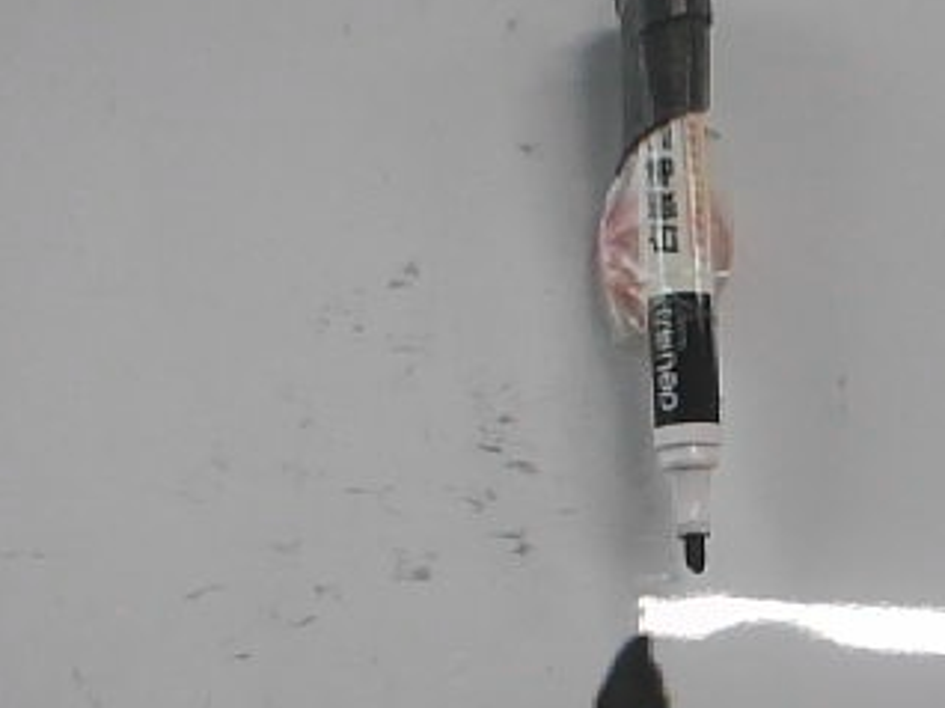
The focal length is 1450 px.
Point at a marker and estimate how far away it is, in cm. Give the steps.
Pixel: (661, 230)
Endpoints: (598, 248), (729, 248)
Span in the image = 729 - 598 = 131 px
Actual span ~ 2.9 cm
Depth = focal length * actual span / span in the image = 1450 * 2.9 / 131 = 32.1 cm
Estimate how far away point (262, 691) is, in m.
0.318
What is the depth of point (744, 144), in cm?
33.6
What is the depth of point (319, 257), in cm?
33.0
